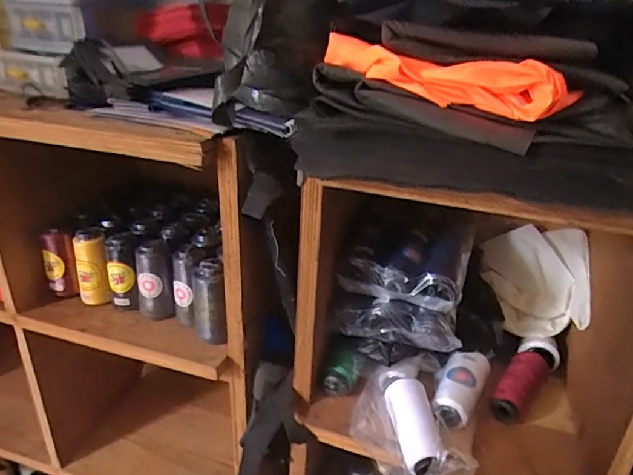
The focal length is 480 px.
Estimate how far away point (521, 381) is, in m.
0.612
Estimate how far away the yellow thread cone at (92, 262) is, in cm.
69.5
